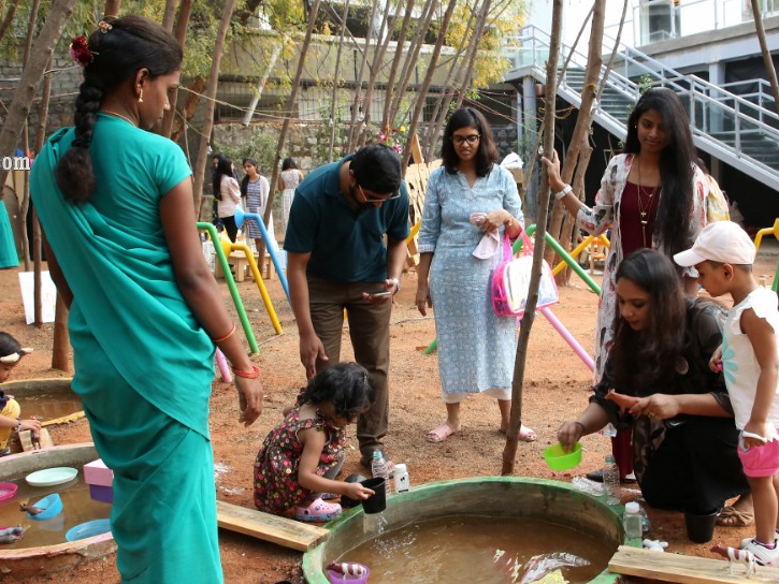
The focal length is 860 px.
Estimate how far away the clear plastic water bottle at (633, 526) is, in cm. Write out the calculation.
Endpoints: (634, 501), (634, 545)
Actual size ~ 14.4 cm
Size in pixels = 545 - 501 = 44 px
Depth = focal length * actual size / size in pixels = 860 * 14.4 / 44 = 281.5 cm
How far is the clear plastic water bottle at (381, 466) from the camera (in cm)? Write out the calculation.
Endpoints: (376, 448), (386, 488)
Actual size ~ 16.4 cm
Size in pixels = sqrt((386 - 376)**2 + (488 - 448)**2) = 41 px
Depth = focal length * actual size / size in pixels = 860 * 16.4 / 41 = 344.0 cm
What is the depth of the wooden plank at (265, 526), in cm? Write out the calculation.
Endpoints: (216, 505), (328, 535)
Actual size ~ 40.0 cm
Size in pixels = sqrt((328 - 216)**2 + (535 - 505)**2) = 116 px
Depth = focal length * actual size / size in pixels = 860 * 40.0 / 116 = 296.6 cm
